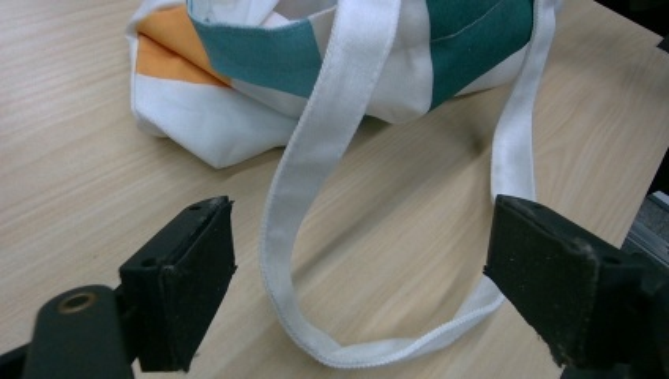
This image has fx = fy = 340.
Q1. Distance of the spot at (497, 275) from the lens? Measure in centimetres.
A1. 8.9 cm

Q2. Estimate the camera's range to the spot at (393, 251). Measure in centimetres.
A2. 18.3 cm

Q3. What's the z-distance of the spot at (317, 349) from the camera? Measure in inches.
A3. 5.6 in

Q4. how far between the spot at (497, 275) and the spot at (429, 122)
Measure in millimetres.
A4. 183 mm

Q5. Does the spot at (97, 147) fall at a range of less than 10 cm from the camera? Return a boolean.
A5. false

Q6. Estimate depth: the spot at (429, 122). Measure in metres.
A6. 0.255 m

